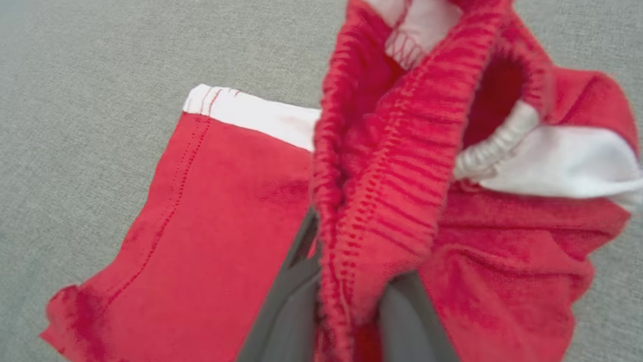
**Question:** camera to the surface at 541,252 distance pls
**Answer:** I'd estimate 4.9 in.

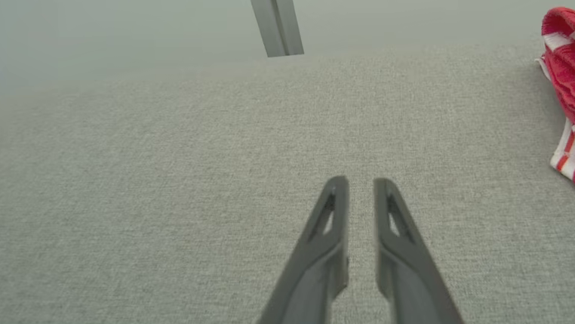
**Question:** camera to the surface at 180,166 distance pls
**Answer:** I'd estimate 11.3 in.

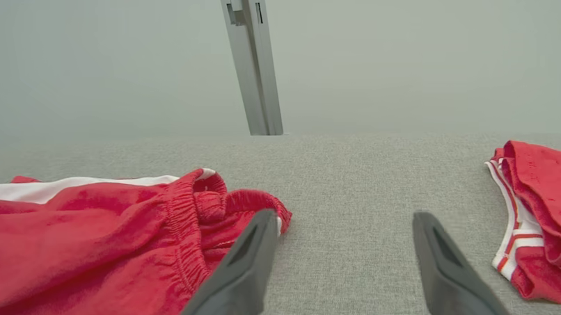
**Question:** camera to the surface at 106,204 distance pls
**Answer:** I'd estimate 10.9 in.

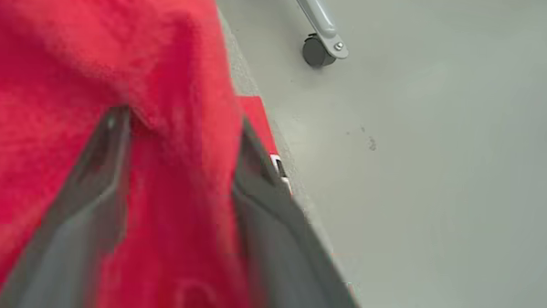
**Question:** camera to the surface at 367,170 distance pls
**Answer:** I'd estimate 31.9 in.

